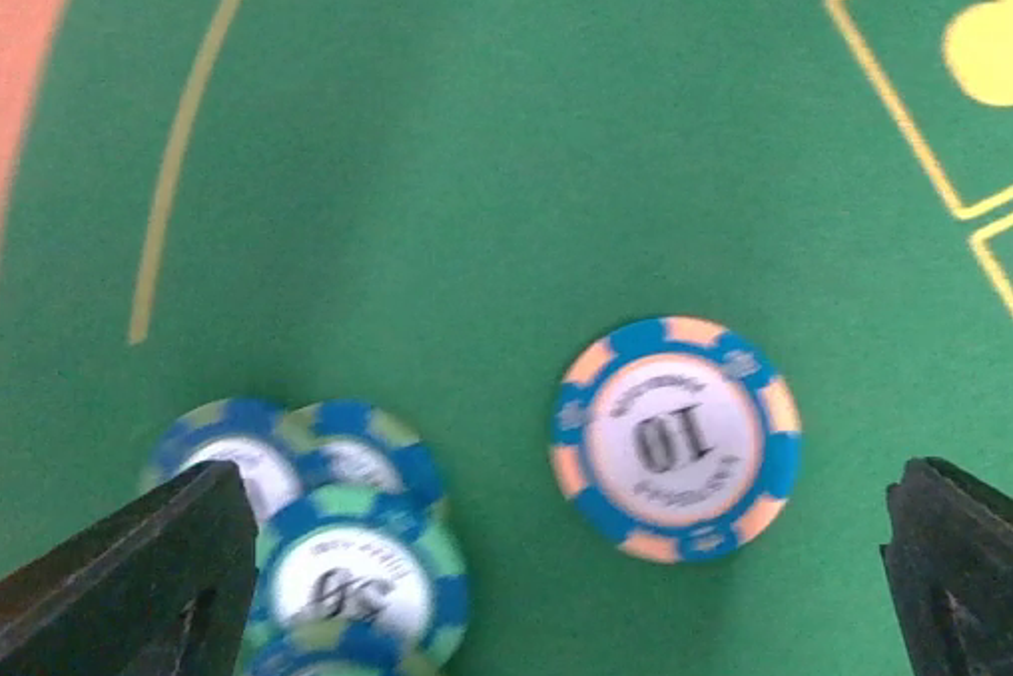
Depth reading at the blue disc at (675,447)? 12.9cm.
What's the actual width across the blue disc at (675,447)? 4.1cm.
